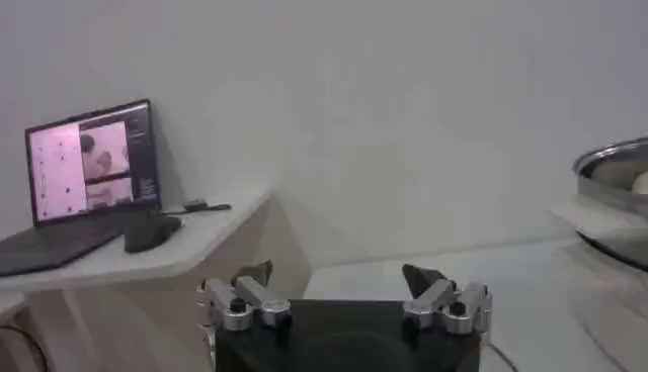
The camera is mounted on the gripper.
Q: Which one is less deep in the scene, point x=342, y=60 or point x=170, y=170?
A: point x=342, y=60
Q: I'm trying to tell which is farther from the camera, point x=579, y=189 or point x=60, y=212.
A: point x=60, y=212
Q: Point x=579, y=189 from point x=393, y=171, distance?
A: 35 centimeters
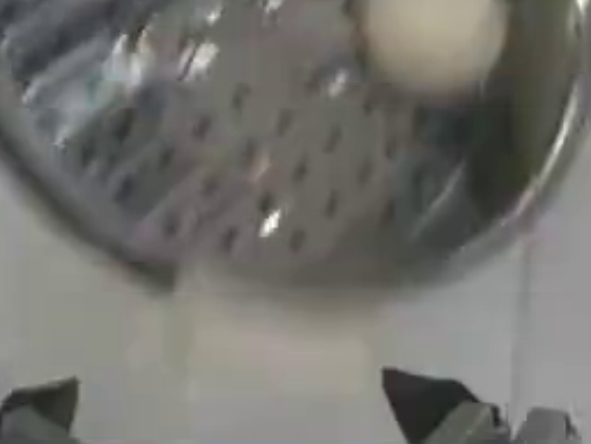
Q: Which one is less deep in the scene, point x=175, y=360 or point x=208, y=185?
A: point x=208, y=185
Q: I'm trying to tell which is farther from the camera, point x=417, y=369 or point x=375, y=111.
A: point x=417, y=369
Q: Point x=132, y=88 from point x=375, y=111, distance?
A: 13 centimeters
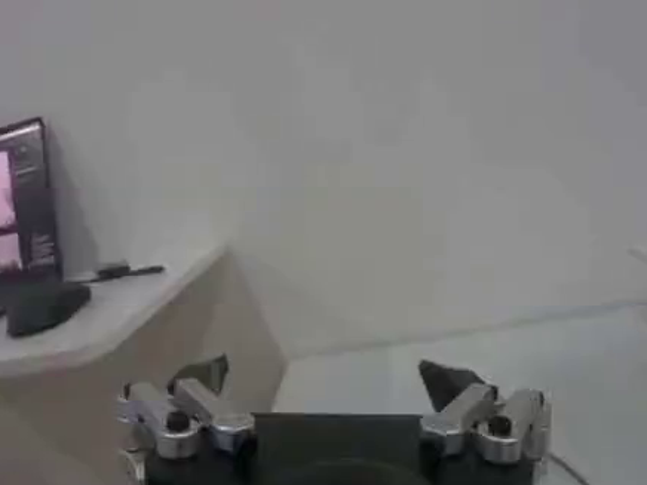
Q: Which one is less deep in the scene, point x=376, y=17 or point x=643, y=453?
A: point x=643, y=453
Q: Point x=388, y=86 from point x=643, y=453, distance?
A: 49 centimeters
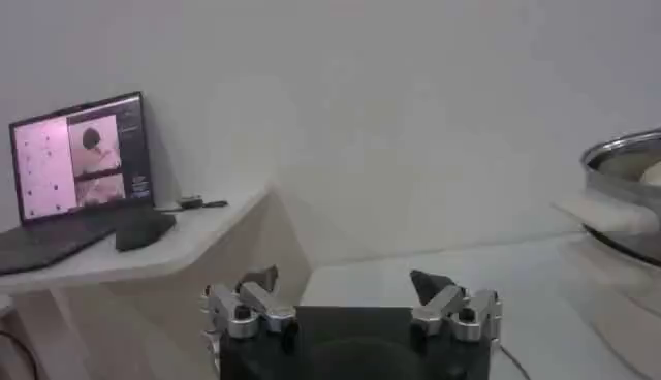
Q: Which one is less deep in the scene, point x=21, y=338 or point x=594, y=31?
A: point x=594, y=31
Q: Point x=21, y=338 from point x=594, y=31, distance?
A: 146 centimeters
